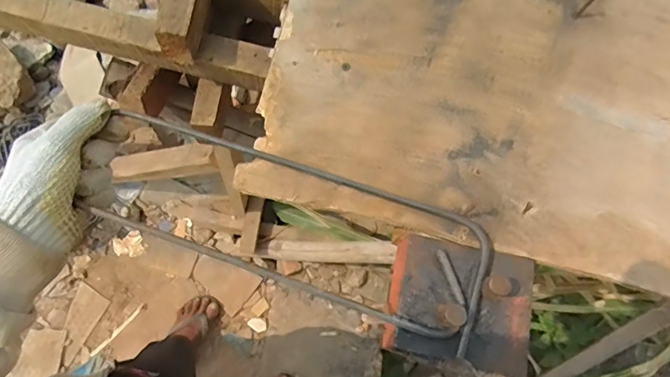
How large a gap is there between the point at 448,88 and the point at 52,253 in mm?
355

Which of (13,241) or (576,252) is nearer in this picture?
(13,241)

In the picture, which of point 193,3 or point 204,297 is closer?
point 193,3

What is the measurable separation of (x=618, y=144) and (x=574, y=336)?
1119 millimetres

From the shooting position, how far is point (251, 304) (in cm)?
132.9

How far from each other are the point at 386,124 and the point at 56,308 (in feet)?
4.107

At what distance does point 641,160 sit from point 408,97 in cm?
19.6

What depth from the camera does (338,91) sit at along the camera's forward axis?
425 mm

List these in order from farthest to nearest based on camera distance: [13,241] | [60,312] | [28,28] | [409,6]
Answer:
1. [60,312]
2. [28,28]
3. [409,6]
4. [13,241]

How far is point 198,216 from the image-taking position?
1347 mm

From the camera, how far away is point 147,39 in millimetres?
505

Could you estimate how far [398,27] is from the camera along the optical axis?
44.5 centimetres

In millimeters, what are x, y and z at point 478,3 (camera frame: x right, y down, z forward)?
(132, -173, 457)

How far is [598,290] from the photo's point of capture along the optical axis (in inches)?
38.20

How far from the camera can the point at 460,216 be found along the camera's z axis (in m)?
0.389

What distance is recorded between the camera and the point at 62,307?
1271 millimetres

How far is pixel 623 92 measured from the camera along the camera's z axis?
442mm

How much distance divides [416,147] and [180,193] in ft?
3.635

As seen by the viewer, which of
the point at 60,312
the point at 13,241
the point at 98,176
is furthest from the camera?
the point at 60,312

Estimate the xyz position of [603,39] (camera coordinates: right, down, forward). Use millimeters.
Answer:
(241, -135, 456)

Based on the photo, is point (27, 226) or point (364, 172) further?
point (364, 172)

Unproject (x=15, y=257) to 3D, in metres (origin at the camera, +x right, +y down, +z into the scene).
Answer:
(-0.233, 0.050, 0.323)

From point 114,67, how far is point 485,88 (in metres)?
0.444
